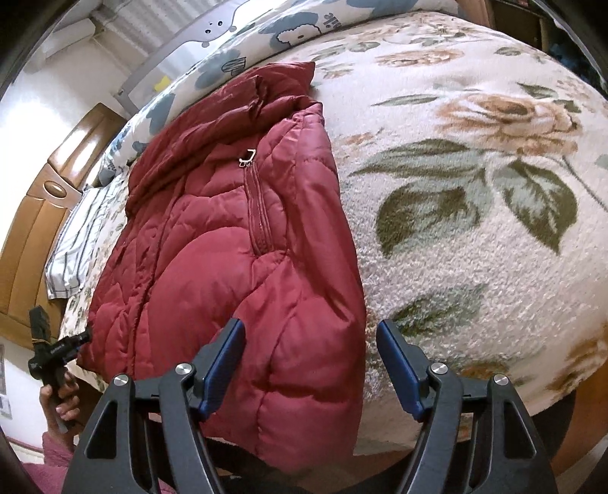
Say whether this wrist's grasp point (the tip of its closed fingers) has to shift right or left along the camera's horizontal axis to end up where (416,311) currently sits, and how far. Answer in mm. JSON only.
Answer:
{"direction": "right", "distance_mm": 59}

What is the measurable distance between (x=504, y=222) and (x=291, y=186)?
14.9cm

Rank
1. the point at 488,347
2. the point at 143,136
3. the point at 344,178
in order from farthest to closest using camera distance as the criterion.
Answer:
the point at 143,136 > the point at 344,178 > the point at 488,347

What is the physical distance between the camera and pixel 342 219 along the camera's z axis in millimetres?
136

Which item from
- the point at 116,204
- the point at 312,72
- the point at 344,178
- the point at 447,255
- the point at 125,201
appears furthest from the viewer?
the point at 116,204

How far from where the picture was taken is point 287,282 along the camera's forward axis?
13.4 cm

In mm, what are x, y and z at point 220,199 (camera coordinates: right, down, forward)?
(-86, -60, 214)

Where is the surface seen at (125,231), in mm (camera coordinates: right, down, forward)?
(-362, -59, 356)

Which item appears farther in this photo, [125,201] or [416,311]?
[125,201]

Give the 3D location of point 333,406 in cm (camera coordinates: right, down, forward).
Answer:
(1.2, 6.9, 9.6)

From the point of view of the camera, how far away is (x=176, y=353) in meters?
0.132

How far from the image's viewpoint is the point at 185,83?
64.4 centimetres

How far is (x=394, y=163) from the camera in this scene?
0.550 feet

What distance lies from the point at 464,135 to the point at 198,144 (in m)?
0.318

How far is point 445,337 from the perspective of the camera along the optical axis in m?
0.106

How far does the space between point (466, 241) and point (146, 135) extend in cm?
120.8

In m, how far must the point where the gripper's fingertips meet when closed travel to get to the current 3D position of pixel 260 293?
0.034

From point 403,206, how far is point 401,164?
0.043 metres

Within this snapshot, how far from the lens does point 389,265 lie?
0.137 metres

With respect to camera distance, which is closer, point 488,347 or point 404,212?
point 488,347

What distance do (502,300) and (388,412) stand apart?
0.088m

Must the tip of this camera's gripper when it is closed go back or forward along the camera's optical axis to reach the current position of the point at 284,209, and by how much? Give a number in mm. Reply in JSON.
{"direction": "forward", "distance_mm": 40}

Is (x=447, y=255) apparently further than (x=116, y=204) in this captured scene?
No

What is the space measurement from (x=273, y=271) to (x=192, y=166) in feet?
0.859

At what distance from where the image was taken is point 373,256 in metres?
0.145

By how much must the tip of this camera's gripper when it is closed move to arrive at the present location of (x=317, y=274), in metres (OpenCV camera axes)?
(0.004, -0.030, -0.004)

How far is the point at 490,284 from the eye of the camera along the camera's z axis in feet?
0.334
